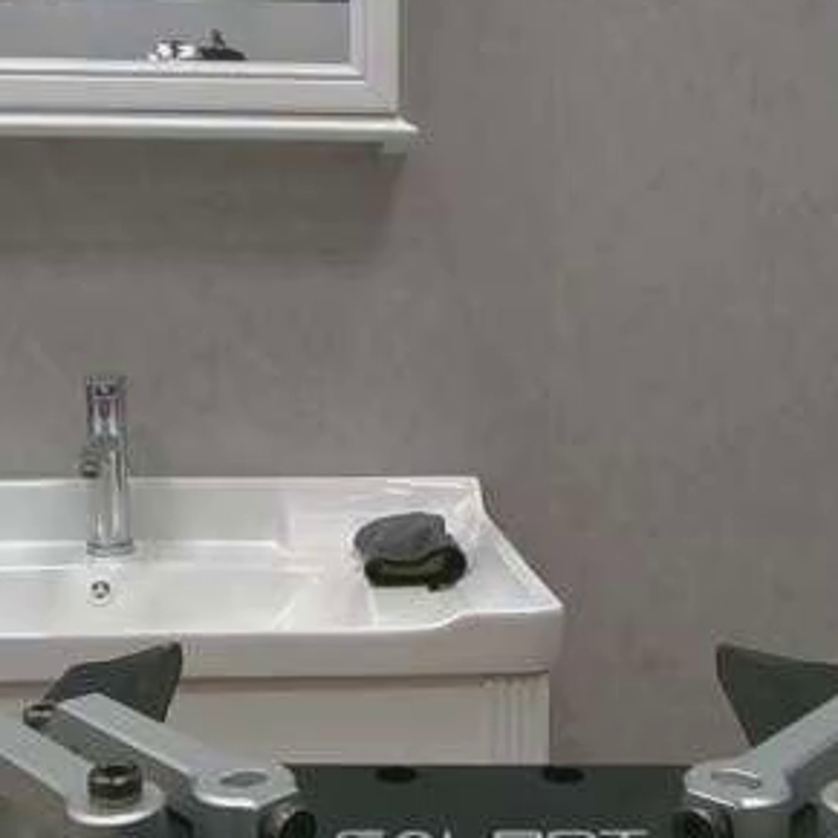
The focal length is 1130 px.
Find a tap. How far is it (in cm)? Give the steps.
Location: (105, 391)
Edges: (100, 376), (107, 555)
Apparent size = sqrt((107 - 100)^2 + (555 - 376)^2) = 179 px
Real size ≈ 18.9 cm
Depth = focal length * real size / apparent size = 1130 * 18.9 / 179 = 119.3 cm
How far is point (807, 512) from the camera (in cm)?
131.0
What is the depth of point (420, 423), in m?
1.265
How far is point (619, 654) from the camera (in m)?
1.308
